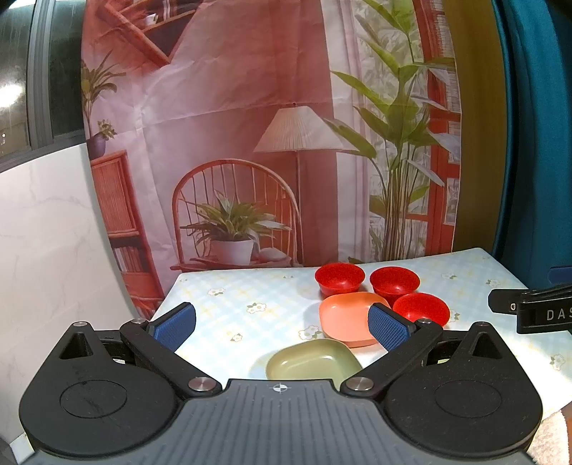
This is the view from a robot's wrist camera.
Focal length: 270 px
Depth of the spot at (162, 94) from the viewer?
Roughly 657 mm from the viewpoint.
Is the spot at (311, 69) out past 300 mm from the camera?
yes
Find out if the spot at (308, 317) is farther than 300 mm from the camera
yes
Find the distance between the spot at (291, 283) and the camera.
Around 678 mm.
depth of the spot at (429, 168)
Around 660 mm.
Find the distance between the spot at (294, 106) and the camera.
About 644 mm from the camera.
